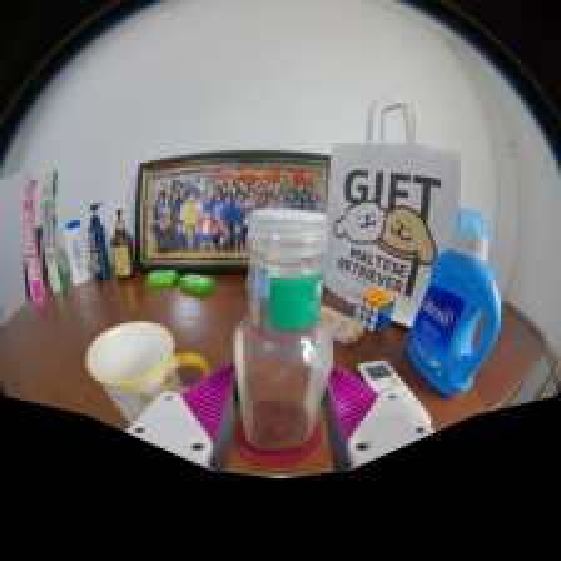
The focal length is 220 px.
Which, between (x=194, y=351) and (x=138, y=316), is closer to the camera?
(x=194, y=351)

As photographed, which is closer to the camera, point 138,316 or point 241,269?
point 138,316

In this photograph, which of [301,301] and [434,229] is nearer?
[301,301]

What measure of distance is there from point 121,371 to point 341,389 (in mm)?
230

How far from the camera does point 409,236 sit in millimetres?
332

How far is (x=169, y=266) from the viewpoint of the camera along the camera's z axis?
1.881ft

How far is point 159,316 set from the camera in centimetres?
37.1

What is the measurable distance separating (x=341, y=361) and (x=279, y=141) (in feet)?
2.00

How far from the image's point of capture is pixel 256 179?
1.829 ft

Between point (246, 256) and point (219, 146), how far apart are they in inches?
14.03

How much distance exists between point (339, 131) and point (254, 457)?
31.03 inches

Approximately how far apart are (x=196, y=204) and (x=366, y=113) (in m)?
0.64

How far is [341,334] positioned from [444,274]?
182 millimetres

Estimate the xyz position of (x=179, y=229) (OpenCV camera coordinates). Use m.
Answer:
(-0.294, -0.143, 0.566)

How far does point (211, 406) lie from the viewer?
0.283 feet

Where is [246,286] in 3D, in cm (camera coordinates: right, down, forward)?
(-8.5, 1.8, 52.3)

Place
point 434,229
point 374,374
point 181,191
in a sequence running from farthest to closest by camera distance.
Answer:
point 181,191, point 434,229, point 374,374

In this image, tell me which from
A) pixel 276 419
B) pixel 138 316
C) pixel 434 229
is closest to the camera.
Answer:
pixel 276 419

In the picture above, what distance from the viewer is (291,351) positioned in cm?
9.7

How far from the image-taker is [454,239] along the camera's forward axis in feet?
0.67

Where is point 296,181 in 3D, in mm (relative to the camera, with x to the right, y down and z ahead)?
(41, -272, 566)

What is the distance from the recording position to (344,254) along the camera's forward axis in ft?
1.51

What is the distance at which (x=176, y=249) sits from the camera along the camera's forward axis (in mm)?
577
